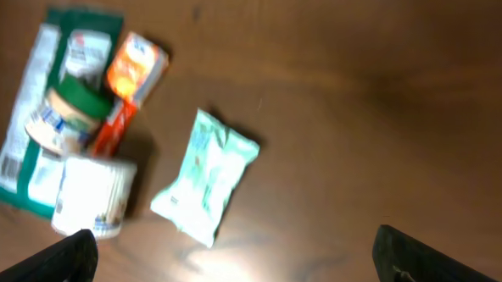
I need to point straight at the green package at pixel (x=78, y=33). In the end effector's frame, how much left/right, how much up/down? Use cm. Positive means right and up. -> (-21.7, 6.3)
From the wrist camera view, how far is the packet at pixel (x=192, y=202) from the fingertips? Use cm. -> 21.4
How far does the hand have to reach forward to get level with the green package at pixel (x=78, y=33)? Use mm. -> 347
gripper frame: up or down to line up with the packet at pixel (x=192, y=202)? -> down
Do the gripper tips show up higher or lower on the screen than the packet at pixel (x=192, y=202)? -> lower
